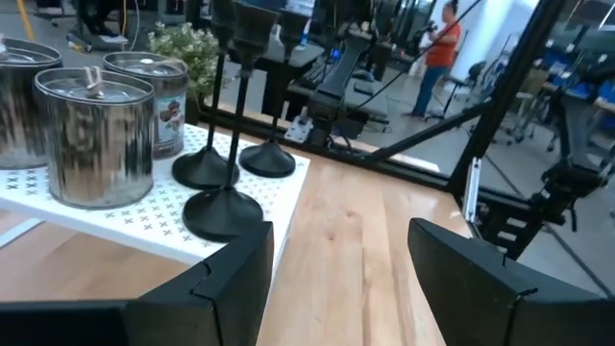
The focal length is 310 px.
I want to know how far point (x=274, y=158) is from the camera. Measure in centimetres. 36.5
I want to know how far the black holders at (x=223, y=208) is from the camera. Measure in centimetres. 25.6
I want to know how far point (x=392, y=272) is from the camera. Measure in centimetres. 47.7
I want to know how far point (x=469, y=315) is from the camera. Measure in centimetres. 7.2
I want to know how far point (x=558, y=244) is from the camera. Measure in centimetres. 233.5
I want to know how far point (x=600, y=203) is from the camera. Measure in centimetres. 336.1
